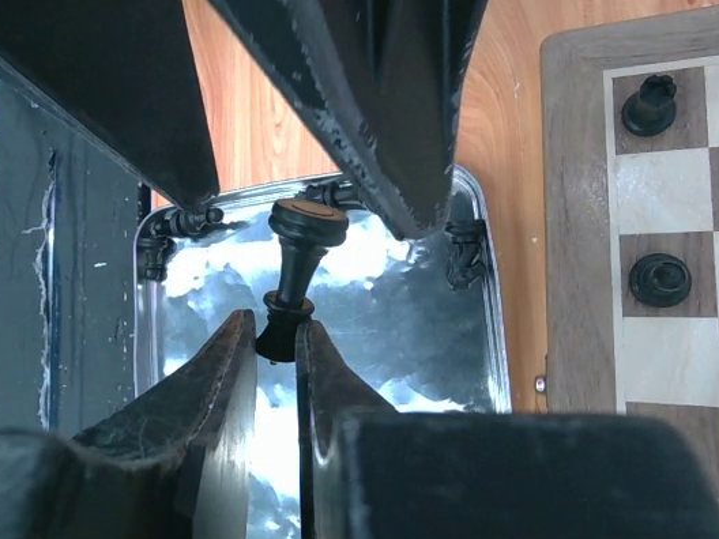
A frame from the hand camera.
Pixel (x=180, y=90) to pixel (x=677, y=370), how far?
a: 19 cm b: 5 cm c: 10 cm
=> a: 19 cm
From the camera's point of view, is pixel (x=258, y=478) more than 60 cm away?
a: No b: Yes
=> a: No
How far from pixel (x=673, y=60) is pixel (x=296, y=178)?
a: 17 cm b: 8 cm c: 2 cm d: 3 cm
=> a: 17 cm
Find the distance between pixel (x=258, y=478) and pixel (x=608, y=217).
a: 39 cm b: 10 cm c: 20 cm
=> c: 20 cm
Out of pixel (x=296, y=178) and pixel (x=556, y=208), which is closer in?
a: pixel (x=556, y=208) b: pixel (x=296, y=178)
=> a: pixel (x=556, y=208)
